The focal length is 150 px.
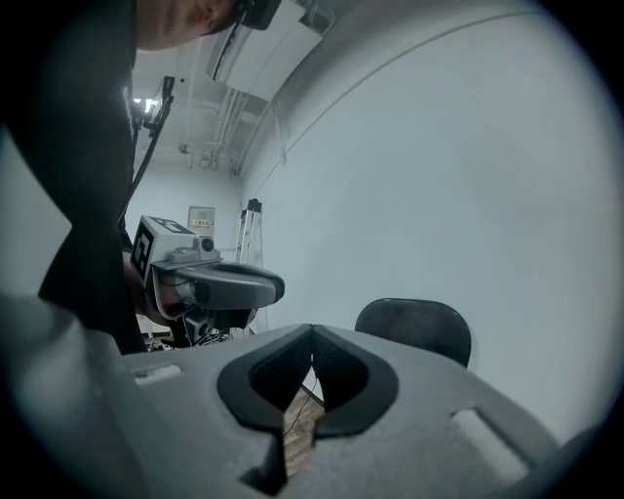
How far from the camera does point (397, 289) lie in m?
0.497

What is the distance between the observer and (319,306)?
0.861 m

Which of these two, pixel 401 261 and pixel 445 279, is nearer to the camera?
pixel 445 279

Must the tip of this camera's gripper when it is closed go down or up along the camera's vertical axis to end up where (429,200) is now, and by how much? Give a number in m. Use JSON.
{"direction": "up", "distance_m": 0.212}

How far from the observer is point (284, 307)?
1.226 m

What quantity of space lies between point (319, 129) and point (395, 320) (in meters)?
1.157

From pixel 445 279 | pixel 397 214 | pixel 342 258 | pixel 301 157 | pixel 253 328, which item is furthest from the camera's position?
pixel 253 328

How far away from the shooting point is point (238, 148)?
2210 mm

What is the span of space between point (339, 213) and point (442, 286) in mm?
528

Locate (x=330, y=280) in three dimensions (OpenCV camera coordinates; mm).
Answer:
(87, 165, 786)

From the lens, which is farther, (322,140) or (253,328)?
(253,328)

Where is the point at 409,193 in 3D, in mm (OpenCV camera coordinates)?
(328, -195, 440)

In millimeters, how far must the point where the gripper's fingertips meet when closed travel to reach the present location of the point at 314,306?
848

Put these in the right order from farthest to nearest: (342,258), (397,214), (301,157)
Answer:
(301,157)
(342,258)
(397,214)

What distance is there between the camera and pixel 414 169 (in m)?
0.412

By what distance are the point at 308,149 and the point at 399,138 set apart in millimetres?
672

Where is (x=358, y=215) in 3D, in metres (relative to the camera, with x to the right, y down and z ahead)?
(0.194, -0.149, 0.622)

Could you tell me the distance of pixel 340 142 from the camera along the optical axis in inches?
27.05

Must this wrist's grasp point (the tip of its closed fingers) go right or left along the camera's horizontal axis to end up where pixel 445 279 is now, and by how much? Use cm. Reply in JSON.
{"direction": "right", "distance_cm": 41.2}

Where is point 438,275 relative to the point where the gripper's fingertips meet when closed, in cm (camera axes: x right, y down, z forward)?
(39.9, 2.7, 27.4)

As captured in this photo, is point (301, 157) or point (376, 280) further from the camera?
point (301, 157)

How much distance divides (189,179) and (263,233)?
2.295 metres

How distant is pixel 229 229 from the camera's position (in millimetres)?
2593

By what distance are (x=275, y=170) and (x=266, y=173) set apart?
276 mm

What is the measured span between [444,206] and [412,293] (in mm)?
307

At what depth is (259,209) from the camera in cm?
170.1

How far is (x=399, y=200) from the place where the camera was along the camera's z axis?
1.545ft
